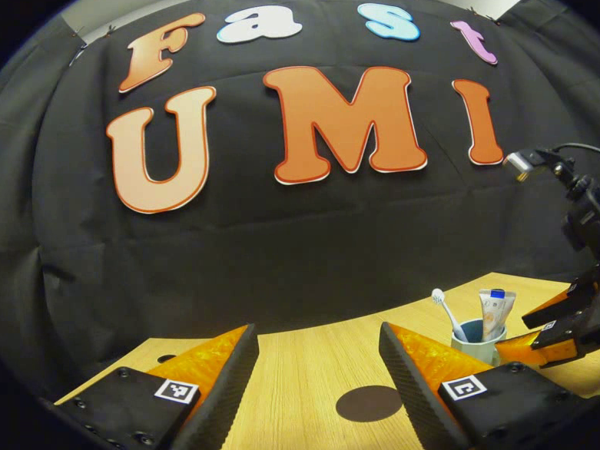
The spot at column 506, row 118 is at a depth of 22.2 in.
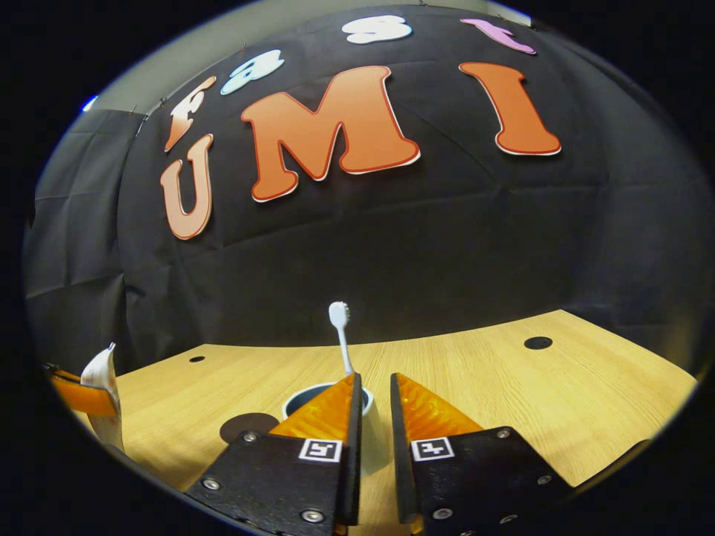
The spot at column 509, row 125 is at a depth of 12.0 in.
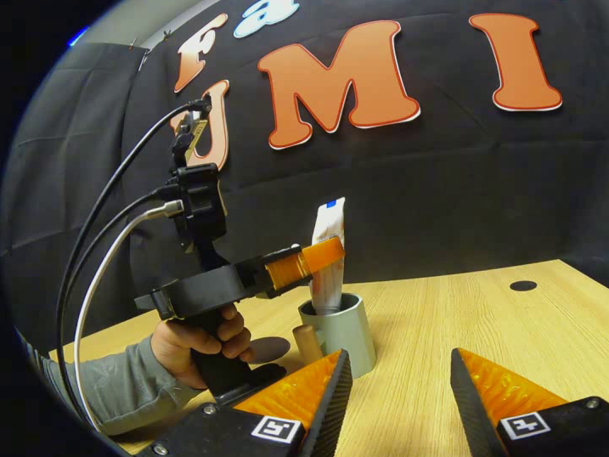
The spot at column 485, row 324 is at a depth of 11.0 in.
